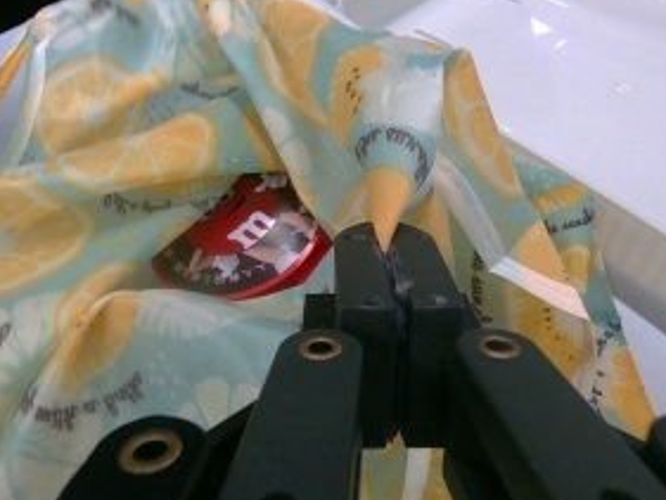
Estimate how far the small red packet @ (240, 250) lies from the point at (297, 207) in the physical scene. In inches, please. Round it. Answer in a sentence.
The vector from the point at (297, 207) to the small red packet @ (240, 250) has a length of 1 in.
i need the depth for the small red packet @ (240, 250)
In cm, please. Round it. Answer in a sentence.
The small red packet @ (240, 250) has a depth from the camera of 17 cm.
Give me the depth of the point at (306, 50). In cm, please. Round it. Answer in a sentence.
The camera sees the point at (306, 50) at a depth of 16 cm.
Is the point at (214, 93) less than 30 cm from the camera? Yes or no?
Yes.
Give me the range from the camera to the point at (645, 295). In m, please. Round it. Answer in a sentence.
The estimated depth of the point at (645, 295) from the camera is 0.21 m.
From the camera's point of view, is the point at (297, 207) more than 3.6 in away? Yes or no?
Yes.
